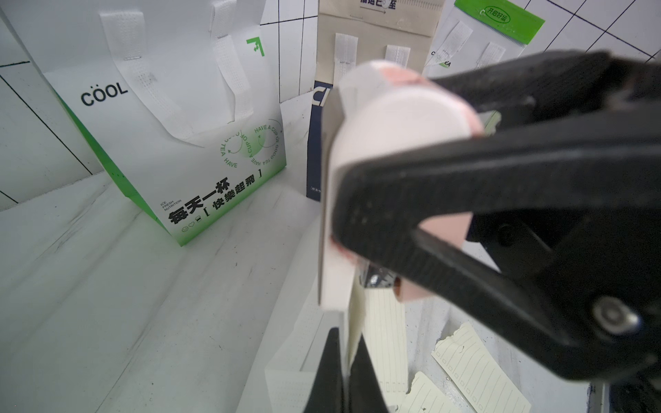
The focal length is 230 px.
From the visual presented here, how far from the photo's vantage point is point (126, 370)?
23.1cm

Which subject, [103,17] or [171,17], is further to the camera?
[171,17]

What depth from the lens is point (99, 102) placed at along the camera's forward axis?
182mm

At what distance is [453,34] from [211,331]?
0.498 meters

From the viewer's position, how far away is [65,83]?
16.5 centimetres

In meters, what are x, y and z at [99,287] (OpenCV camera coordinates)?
(-0.272, 0.084, 0.260)

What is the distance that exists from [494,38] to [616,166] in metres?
0.404

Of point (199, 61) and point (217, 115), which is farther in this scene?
point (217, 115)

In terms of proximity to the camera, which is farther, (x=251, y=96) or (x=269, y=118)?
(x=269, y=118)

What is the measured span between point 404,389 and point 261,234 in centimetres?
26.2

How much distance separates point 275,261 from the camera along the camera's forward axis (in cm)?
32.2

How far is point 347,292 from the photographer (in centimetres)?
6.3

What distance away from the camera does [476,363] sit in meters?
0.315

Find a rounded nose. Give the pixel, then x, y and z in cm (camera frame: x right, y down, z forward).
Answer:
[393, 142], at (0.9, -1.0, 4.0)

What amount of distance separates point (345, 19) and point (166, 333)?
0.362 metres

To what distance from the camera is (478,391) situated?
0.974ft

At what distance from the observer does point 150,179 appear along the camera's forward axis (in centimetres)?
23.3

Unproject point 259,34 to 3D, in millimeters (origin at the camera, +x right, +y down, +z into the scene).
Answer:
(-96, -188, 270)
